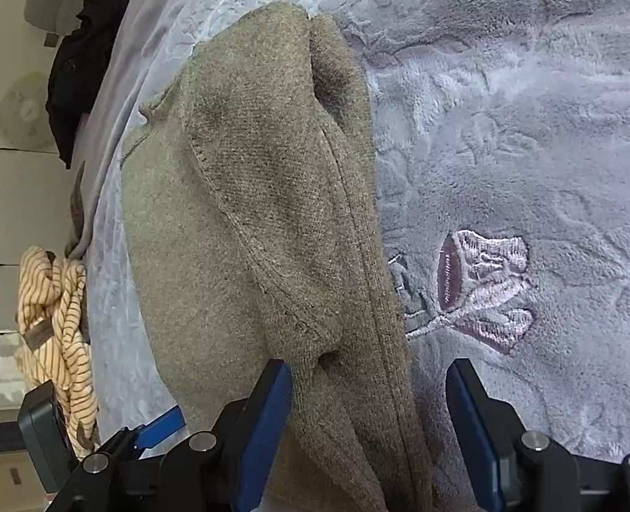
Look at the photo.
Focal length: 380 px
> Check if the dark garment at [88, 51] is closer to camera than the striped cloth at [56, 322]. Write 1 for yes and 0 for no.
0
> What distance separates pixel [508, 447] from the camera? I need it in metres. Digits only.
0.065
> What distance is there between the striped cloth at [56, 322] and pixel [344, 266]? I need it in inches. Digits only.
36.2
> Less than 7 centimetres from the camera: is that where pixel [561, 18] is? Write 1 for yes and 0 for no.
0
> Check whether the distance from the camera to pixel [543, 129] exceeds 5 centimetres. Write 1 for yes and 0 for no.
1
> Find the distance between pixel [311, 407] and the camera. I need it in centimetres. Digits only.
13.2
